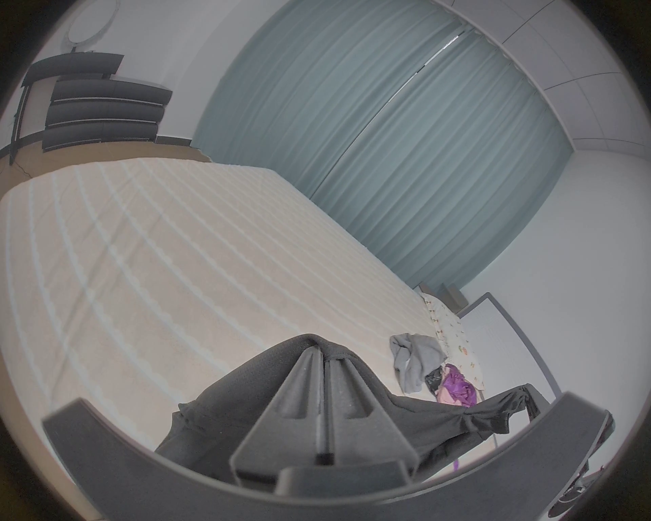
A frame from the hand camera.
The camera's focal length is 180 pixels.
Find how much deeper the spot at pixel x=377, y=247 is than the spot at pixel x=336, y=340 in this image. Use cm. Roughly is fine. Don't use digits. one hundred thirteen centimetres
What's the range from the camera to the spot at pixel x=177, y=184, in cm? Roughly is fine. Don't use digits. forty-two centimetres
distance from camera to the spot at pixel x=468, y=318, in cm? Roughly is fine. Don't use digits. one hundred seventeen centimetres
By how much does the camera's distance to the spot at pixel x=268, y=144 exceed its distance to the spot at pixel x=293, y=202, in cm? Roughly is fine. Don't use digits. forty-four centimetres
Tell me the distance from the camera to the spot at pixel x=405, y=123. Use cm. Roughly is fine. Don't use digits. one hundred nine centimetres
